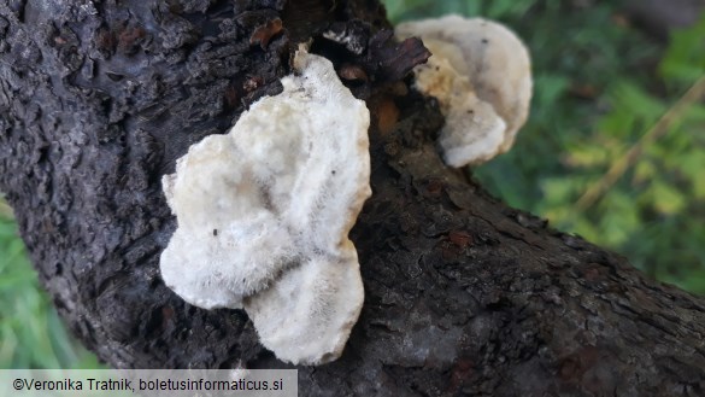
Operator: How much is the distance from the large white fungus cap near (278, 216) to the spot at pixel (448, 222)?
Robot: Just about 2.1 inches.
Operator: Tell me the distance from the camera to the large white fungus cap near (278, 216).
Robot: Around 10.3 inches.
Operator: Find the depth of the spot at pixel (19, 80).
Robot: It's about 11.2 inches away.
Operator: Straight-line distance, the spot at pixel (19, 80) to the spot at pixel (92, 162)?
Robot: It's about 1.3 inches.
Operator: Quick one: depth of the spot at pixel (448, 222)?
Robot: 11.2 inches, roughly.
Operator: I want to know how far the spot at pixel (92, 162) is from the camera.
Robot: Approximately 11.0 inches.
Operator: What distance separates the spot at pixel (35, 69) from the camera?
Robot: Close to 11.0 inches.
